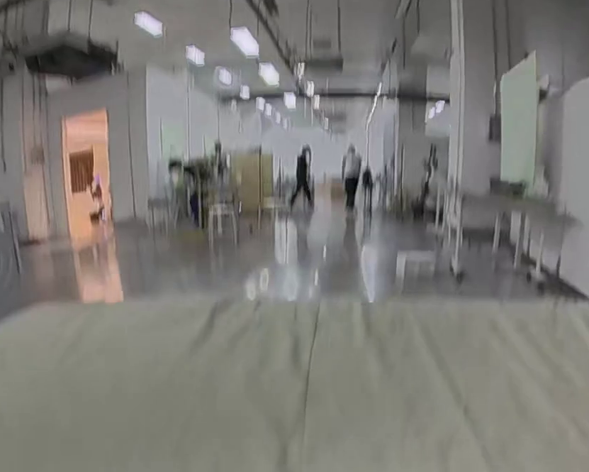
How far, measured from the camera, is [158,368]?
2.073ft

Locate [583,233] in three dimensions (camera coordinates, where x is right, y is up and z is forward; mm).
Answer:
(2306, 164, 2754)

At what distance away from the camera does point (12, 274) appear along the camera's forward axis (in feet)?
7.385

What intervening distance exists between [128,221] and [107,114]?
2032mm

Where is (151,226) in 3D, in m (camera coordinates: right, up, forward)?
(-2.371, 0.246, 6.560)

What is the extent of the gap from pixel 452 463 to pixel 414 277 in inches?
119.51

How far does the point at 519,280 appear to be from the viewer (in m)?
3.268

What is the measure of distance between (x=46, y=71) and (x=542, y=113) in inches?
284.52

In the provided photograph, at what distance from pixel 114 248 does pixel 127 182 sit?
185.1 cm

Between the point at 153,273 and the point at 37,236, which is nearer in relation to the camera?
the point at 153,273

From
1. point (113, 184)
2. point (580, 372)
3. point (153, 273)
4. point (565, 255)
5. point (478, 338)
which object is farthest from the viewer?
point (113, 184)

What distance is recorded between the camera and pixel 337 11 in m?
7.181

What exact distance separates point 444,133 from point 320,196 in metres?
2.560

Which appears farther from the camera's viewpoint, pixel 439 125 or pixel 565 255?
pixel 439 125

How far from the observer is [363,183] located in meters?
7.003

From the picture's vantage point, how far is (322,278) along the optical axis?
3392 millimetres

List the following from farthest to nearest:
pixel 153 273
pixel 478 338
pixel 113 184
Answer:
pixel 113 184 → pixel 153 273 → pixel 478 338

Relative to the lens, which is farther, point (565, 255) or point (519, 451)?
point (565, 255)

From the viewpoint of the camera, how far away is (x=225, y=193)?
20.858 feet

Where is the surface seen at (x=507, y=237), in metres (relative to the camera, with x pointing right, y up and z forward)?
(2.701, 0.106, 4.769)

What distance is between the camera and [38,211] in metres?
6.556

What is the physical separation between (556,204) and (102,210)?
6964mm

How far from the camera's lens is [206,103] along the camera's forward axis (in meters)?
7.649
